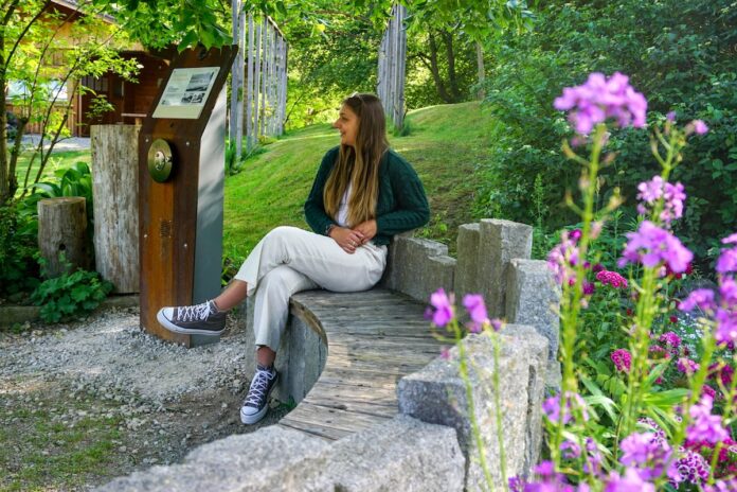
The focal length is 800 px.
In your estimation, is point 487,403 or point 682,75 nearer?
point 487,403

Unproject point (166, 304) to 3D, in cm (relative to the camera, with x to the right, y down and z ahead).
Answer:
(-137, 40, 539)

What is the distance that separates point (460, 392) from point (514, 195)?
3927 mm

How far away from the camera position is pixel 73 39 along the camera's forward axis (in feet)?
25.6

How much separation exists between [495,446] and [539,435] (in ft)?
1.24

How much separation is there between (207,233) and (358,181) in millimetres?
1482

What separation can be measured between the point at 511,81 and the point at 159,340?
3241 mm

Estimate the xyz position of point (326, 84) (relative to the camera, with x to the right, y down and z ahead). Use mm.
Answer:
(-1281, -4945, 24359)

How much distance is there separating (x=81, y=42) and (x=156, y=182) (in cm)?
316

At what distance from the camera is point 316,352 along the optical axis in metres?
3.93

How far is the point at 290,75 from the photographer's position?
2530 centimetres

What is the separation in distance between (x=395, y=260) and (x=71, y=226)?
327 cm

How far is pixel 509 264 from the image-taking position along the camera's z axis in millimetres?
2996

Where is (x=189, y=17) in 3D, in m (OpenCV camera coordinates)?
(-0.96, -1.22, 4.25)

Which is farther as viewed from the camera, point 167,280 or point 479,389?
point 167,280

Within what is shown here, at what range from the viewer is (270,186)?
30.9ft

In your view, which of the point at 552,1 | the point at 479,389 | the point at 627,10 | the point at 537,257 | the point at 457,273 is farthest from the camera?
the point at 552,1

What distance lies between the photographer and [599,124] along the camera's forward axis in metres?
1.15

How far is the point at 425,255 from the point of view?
3.96m

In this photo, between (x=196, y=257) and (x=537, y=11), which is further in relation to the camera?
(x=537, y=11)

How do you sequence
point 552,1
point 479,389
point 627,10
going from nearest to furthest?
point 479,389 → point 627,10 → point 552,1

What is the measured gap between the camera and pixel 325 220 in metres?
4.29

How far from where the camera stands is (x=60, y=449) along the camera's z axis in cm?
396
